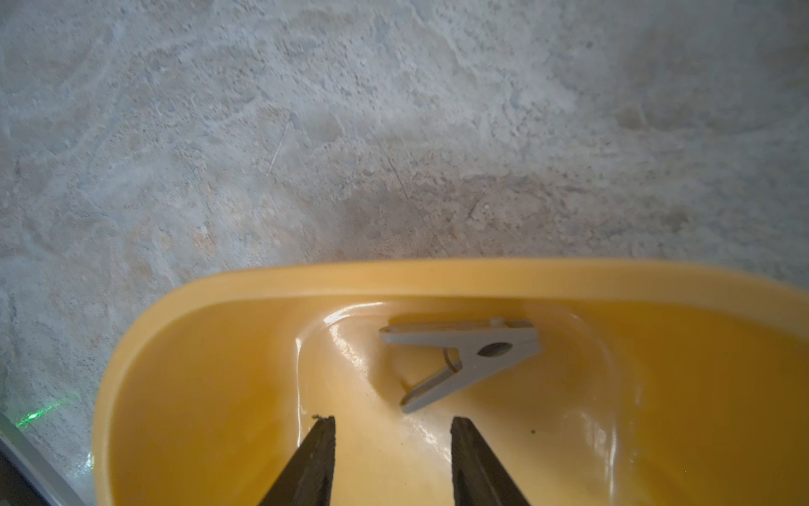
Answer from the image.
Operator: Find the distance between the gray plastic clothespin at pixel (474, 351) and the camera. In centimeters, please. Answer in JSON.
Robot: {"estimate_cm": 10.3}
